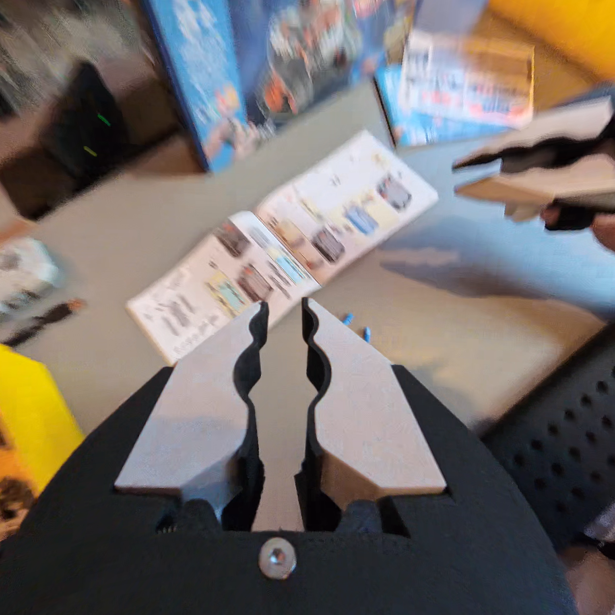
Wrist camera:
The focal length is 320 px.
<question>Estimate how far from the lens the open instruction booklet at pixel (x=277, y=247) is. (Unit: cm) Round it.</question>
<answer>Around 37 centimeters.</answer>
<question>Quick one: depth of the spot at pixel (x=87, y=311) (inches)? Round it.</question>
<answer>Around 14 inches.</answer>
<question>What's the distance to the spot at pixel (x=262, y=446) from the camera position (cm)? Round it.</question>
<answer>Around 31 centimeters.</answer>
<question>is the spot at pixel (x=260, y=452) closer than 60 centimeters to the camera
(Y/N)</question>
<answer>Y.</answer>
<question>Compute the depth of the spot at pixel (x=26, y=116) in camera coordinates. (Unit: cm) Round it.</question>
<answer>Around 45 centimeters.</answer>
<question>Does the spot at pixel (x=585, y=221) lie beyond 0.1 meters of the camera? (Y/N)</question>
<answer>Y.</answer>
